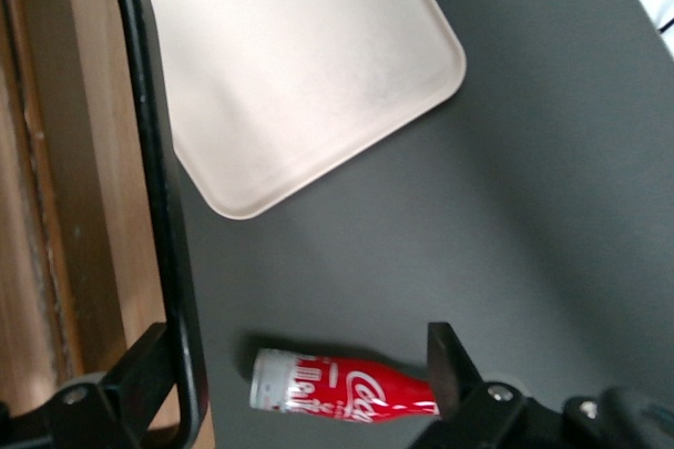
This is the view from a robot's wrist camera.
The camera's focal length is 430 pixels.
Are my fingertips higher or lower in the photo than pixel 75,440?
In the photo, the fingertips appear higher than pixel 75,440.
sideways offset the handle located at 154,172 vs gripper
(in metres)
Probably 0.04 metres left.
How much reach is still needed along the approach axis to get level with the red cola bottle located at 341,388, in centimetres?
About 21 centimetres along the axis.
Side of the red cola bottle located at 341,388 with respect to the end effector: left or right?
Right.
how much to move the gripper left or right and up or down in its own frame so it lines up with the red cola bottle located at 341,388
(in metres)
Go 0.02 metres right and 0.16 metres down.
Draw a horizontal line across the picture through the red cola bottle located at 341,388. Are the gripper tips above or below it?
In the picture, the gripper tips are above the red cola bottle located at 341,388.
